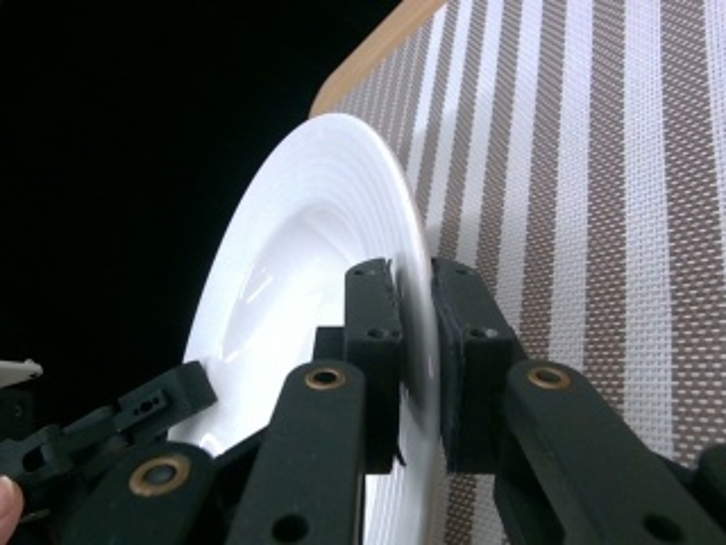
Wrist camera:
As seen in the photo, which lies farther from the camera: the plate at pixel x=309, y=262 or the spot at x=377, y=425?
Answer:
the plate at pixel x=309, y=262
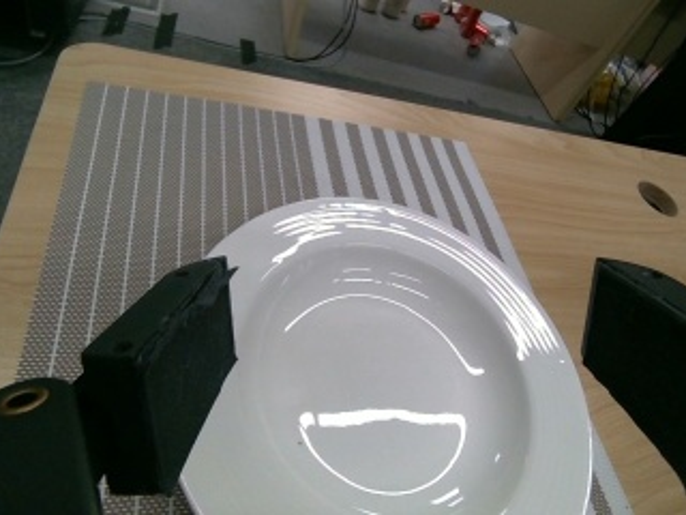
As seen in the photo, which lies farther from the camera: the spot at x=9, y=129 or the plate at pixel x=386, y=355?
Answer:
the spot at x=9, y=129
